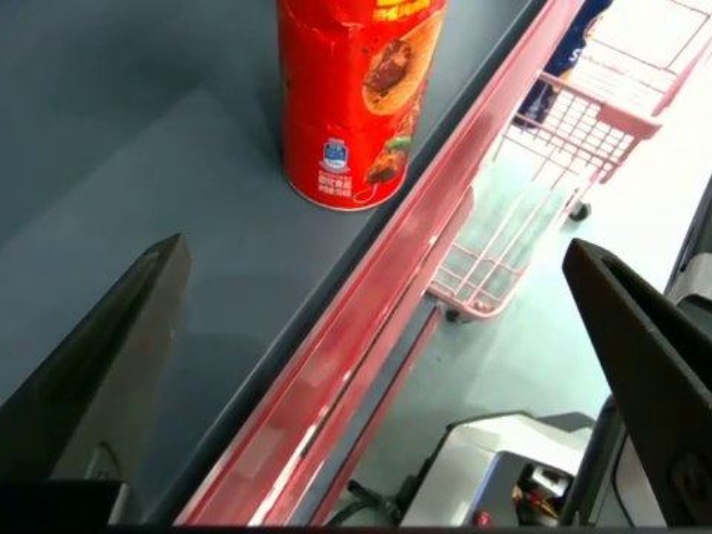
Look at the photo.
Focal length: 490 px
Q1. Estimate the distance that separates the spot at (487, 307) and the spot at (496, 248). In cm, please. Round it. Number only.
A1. 22

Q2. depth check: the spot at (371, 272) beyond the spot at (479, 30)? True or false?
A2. false

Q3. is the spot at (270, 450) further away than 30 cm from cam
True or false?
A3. false

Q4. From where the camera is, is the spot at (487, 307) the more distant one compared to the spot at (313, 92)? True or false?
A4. true

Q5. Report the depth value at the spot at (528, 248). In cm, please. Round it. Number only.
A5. 136

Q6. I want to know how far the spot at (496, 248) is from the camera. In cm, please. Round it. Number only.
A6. 134

